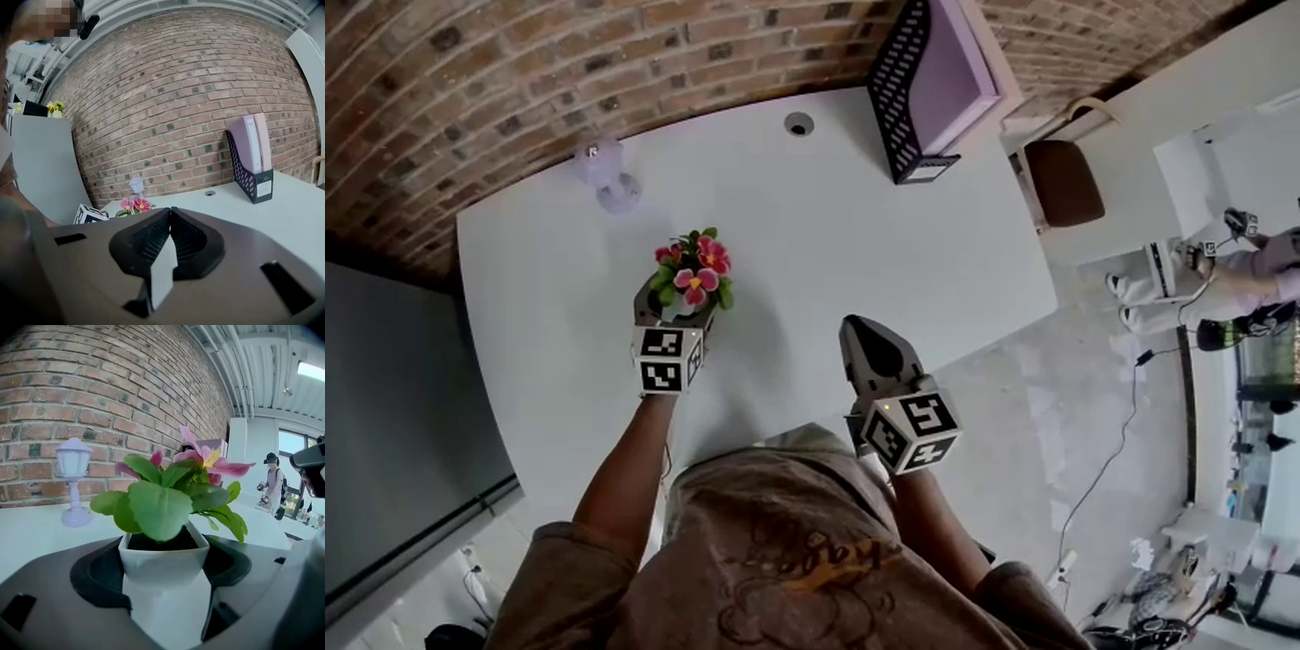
The surface at (x=248, y=111) has a depth from the camera of 403 millimetres.
The picture puts the pink flowers at (x=139, y=204) at a depth of 282 millimetres.
In this image, the depth of the surface at (x=166, y=124) is roughly 534 millimetres.
The distance of the surface at (x=97, y=207) from the pink flowers at (x=139, y=204) is about 828 millimetres.
The z-distance from the camera to the surface at (x=97, y=207) is 806 millimetres.
The surface at (x=189, y=177) and the surface at (x=245, y=192) differ in depth, and the closer of them is the surface at (x=245, y=192).
The surface at (x=245, y=192) and the surface at (x=189, y=177) sit about 314 millimetres from each other.
